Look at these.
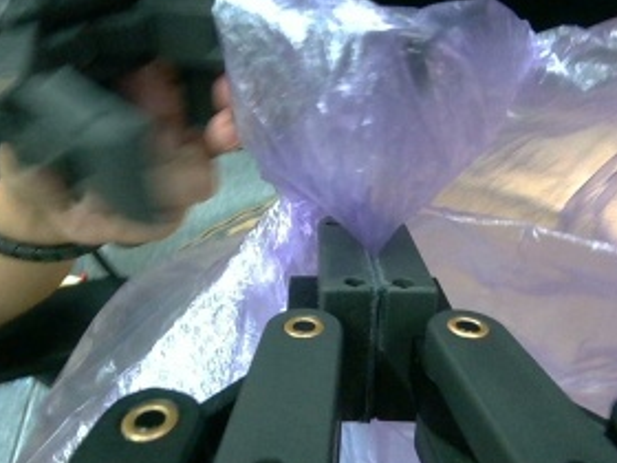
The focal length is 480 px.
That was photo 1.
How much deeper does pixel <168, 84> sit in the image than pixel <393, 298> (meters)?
0.114 m
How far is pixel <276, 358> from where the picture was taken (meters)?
0.066 m
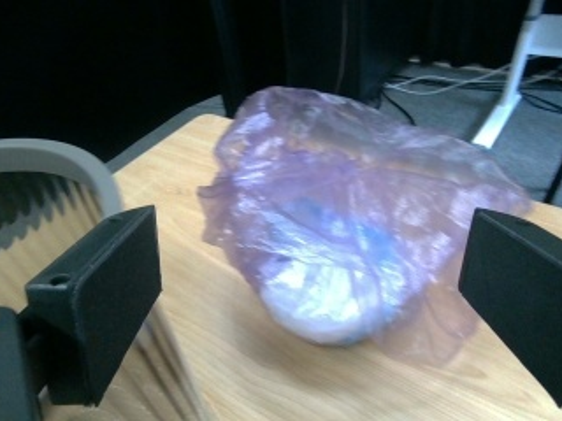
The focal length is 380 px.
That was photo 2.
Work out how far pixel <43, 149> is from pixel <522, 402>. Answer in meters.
0.385 m
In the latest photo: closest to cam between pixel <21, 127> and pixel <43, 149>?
pixel <43, 149>
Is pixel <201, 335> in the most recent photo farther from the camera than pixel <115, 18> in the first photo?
yes
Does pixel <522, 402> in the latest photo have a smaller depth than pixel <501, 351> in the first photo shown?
no
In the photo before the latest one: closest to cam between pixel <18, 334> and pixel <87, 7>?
pixel <87, 7>
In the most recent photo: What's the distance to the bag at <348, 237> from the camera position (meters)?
0.314 m
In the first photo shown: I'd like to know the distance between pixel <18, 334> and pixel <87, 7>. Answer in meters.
0.379 m
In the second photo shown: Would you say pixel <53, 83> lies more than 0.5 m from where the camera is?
yes
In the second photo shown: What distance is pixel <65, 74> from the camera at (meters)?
1.196 m
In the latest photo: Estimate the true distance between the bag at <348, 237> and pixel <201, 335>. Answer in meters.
0.188 m
